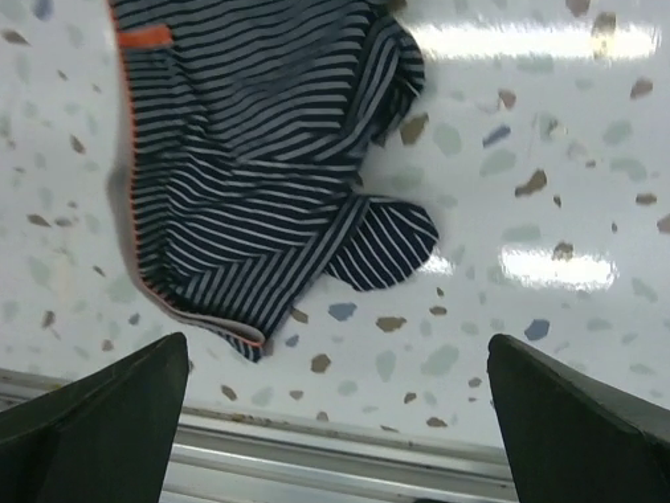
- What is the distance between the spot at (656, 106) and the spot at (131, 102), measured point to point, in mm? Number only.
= 281
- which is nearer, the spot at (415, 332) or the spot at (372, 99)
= spot at (372, 99)
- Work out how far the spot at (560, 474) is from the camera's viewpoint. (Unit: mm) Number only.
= 98
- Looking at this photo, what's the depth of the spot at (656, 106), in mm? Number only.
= 272
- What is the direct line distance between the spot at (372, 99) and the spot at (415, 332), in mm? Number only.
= 147
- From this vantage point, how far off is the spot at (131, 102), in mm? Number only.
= 295
